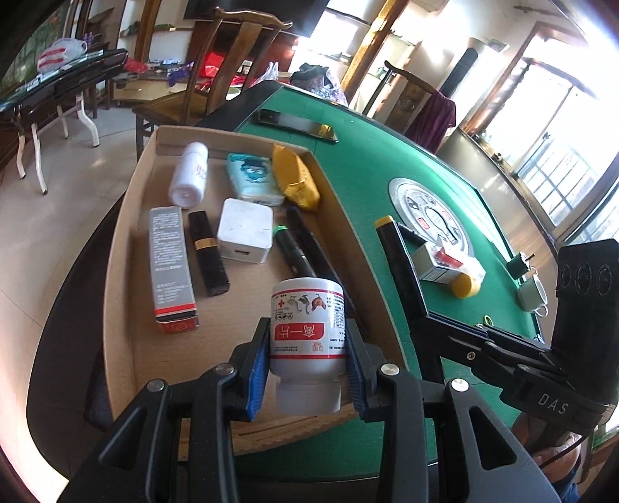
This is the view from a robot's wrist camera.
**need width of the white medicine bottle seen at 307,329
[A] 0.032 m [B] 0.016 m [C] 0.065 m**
A

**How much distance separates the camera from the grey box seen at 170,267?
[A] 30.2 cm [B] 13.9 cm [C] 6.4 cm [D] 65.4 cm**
B

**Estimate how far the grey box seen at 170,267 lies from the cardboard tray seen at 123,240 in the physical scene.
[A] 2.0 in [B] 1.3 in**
A

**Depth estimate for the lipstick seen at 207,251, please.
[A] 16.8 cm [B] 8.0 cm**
A

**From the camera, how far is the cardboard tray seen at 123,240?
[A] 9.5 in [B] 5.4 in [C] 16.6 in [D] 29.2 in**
B

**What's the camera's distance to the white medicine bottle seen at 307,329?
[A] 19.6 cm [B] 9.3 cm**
B

